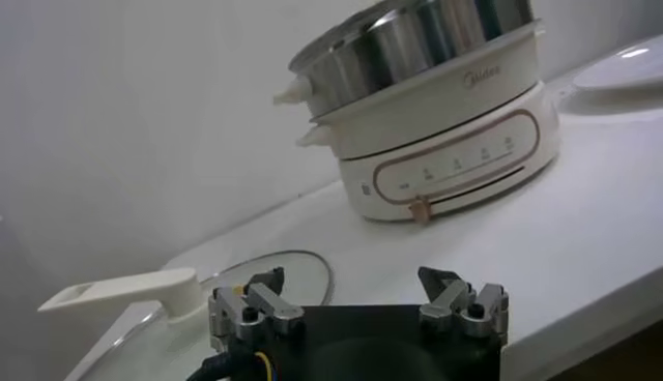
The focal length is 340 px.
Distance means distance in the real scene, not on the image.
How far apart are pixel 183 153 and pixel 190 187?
0.07m

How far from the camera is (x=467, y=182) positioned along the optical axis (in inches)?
13.14

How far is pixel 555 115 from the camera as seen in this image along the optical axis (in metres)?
0.37

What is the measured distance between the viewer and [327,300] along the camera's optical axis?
1.015 feet

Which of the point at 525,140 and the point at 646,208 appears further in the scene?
the point at 525,140

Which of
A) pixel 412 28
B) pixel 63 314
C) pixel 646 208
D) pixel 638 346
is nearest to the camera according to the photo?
pixel 638 346

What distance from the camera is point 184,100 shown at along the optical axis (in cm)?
70.2

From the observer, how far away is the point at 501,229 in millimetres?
298

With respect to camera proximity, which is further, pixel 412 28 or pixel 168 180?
pixel 168 180

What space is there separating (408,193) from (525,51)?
0.579 ft

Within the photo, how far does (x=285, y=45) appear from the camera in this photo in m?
0.71

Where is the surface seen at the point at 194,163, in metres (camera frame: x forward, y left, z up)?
(0.734, 0.304, 0.066)

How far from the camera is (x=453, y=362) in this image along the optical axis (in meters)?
0.13

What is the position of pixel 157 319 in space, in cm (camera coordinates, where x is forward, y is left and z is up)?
(43.4, 22.7, -16.1)

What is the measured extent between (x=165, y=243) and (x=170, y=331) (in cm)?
42.5

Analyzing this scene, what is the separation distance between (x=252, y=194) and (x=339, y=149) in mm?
412

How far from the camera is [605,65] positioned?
58.5cm

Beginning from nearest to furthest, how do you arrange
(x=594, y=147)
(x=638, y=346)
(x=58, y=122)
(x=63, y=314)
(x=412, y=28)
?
(x=638, y=346) → (x=412, y=28) → (x=63, y=314) → (x=594, y=147) → (x=58, y=122)

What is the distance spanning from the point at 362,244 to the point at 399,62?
0.20 metres

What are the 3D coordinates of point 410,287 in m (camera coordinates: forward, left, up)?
(0.279, -0.062, -0.077)

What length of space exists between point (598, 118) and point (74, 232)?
0.97 meters

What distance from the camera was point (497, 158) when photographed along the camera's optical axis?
326 millimetres

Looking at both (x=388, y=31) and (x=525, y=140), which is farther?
(x=525, y=140)
